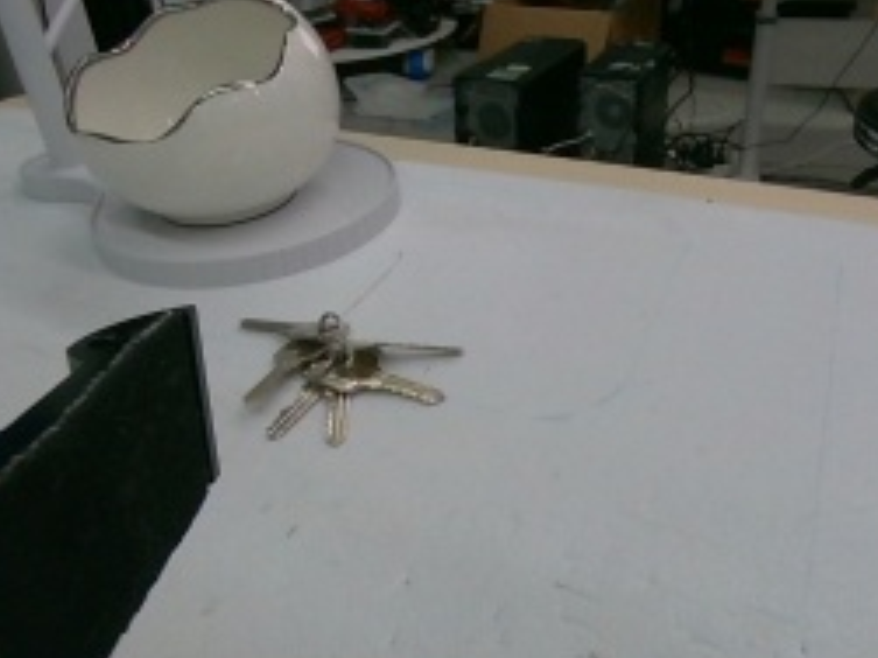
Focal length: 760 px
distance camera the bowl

~33.7 cm

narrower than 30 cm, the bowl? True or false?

true

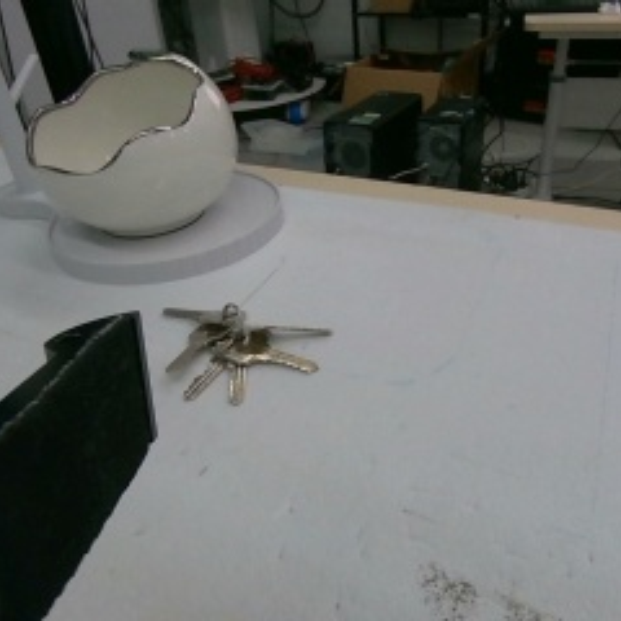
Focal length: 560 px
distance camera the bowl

~32.5 cm

